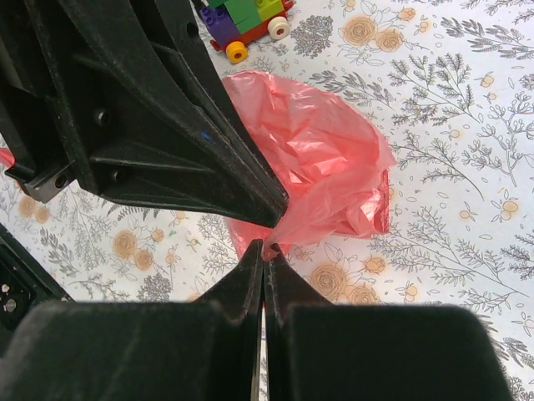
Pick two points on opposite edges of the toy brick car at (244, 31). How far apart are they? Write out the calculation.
Physical size ≈ 10.5 cm
Opposite edges: (209, 31), (289, 31)
Size in the image = 289 − 209 = 80 px
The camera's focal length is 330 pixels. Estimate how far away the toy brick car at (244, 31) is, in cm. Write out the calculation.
Distance = focal length × physical size / size in the image = 330 × 10.5 / 80 = 43.3 cm
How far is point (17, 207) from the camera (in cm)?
54.7
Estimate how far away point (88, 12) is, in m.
0.086
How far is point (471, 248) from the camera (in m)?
0.334
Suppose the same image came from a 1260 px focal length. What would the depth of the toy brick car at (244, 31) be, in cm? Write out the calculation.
Distance = focal length × physical size / size in the image = 1260 × 10.5 / 80 = 165.4 cm
